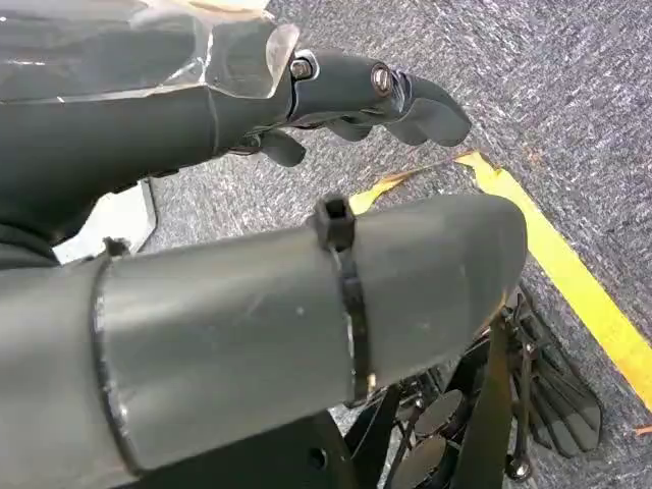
Order the spot at pixel 177,188 and the spot at pixel 507,320 by distance to the camera: which is closest?
the spot at pixel 507,320
Order the spot at pixel 594,351 and the spot at pixel 440,160 by distance to the camera: which is closest?
the spot at pixel 594,351
Order the spot at pixel 540,77 and the spot at pixel 623,197 by distance to the camera: which is closest?
the spot at pixel 623,197
Please verify whether the lens is less than 26cm from the spot at pixel 580,140.
no
